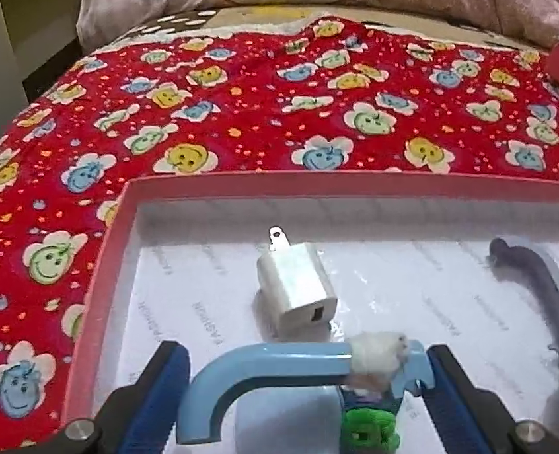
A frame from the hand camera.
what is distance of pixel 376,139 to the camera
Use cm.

25.9 centimeters.

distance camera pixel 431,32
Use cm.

54.2 centimeters.

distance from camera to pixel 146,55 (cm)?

41.5 centimeters.

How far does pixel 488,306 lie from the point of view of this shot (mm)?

175 millimeters.

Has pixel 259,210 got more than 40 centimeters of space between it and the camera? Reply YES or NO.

NO.

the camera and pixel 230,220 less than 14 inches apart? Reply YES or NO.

YES.

